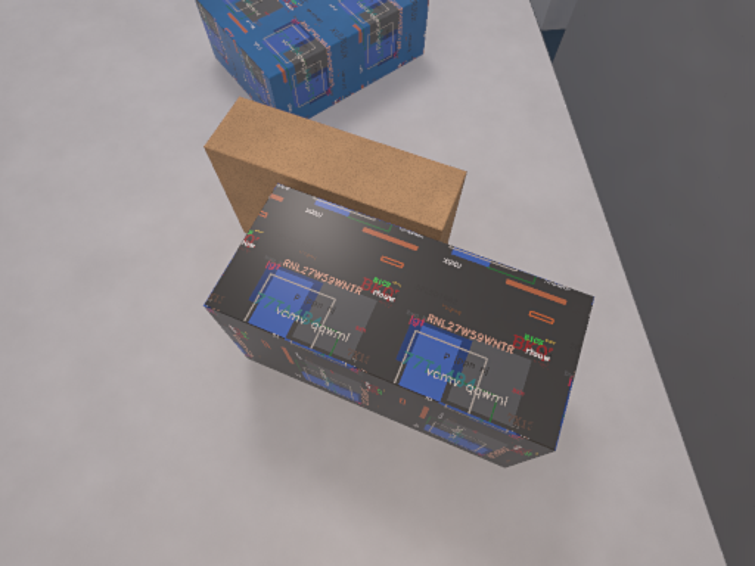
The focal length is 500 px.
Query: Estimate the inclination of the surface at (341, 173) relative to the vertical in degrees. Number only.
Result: 90
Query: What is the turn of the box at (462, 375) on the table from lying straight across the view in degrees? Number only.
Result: 23
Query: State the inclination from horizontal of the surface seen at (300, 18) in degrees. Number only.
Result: 0
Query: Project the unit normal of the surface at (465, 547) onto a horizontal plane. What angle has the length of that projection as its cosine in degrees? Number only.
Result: 90
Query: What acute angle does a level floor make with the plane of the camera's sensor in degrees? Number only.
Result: 25
